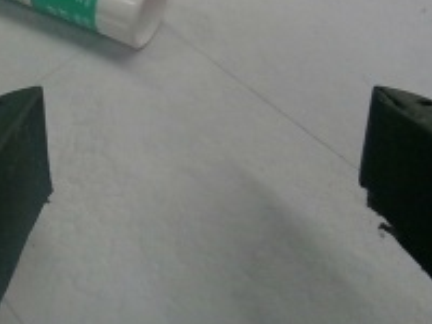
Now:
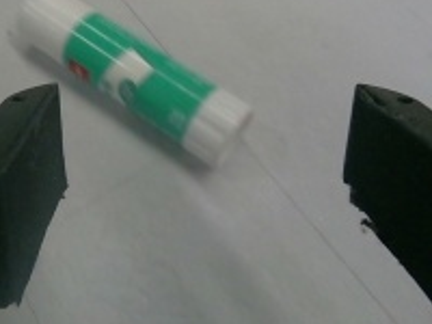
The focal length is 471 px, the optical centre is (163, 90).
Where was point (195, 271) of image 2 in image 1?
[129, 148]
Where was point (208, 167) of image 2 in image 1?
[130, 53]
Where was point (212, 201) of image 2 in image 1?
[139, 83]
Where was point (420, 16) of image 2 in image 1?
out of view
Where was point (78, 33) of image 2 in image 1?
out of view
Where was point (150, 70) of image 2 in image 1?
out of view
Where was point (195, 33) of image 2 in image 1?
out of view
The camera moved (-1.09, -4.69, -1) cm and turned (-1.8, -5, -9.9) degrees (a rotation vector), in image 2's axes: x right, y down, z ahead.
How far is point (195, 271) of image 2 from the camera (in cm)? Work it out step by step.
Same point in image 1: (129, 148)
Lens distortion: small
Without the rotation = (129, 148) rotated by (1.8, 5, 9.9) degrees = (162, 130)
Disparity in y = 130 - 271 = -141 px
Pixels from centre = 130 - 90 = 40 px
Depth = (focal length × move down - pixels from centre × move ahead) / disparity = (471 × (-4.69) - 40 × (-1)) / (-141) = (-2208.99 - (-40)) / (-141) = -2168.99 / (-141) = 15.4 cm
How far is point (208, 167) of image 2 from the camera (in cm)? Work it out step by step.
Same point in image 1: (130, 53)
Lens distortion: small
Without the rotation = (130, 53) rotated by (1.8, 5, 9.9) degrees = (179, 37)
Disparity in y = 37 - 167 = -130 px
Pixels from centre = 37 - 90 = -53 px
Depth = (focal length × move down - pixels from centre × move ahead) / disparity = (471 × (-4.69) - (-53) × (-1)) / (-130) = (-2208.99 - 53) / (-130) = -2261.99 / (-130) = 17.4 cm
